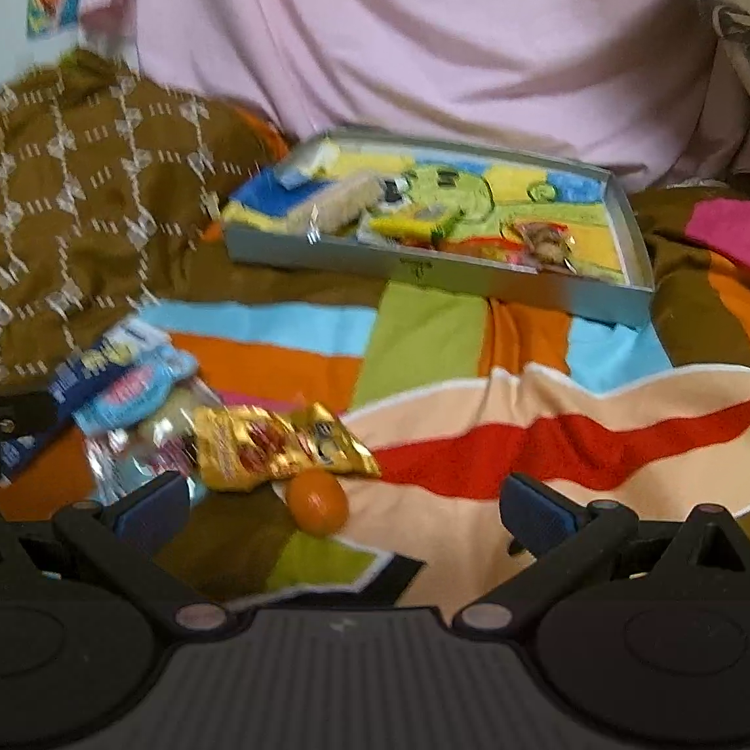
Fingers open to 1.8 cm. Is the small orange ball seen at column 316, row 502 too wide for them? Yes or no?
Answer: Yes.
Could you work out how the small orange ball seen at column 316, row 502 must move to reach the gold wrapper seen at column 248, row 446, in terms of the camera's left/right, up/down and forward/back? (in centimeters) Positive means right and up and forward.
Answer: -4.2, +2.3, +3.6
